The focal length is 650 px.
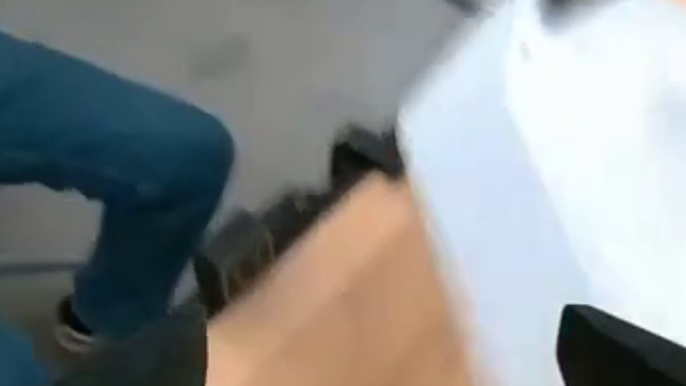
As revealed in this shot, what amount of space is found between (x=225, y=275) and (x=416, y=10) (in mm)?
1631

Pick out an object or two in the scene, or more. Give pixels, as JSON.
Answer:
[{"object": "white basket", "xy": [637, 197]}]

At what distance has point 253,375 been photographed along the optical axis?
39.2 cm

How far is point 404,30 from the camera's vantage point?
71.90 inches

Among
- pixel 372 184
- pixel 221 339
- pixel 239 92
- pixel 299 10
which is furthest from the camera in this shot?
pixel 299 10

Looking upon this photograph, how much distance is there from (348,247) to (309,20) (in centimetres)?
145.1

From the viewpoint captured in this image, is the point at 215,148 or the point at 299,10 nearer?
the point at 215,148

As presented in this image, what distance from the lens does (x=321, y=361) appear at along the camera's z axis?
1.322 feet

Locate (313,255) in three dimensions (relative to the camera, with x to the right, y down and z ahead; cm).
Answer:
(-2.2, 4.5, 45.0)

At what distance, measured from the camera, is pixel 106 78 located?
773mm

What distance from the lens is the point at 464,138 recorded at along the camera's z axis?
0.835 feet

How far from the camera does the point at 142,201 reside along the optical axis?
0.781m

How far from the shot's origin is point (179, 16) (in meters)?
1.761

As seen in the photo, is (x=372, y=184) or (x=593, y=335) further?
(x=372, y=184)

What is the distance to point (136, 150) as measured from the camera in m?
0.750

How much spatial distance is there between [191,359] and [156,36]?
1732 mm

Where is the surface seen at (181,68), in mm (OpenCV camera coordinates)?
(-414, -316, 1638)

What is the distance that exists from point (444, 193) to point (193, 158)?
1.878ft
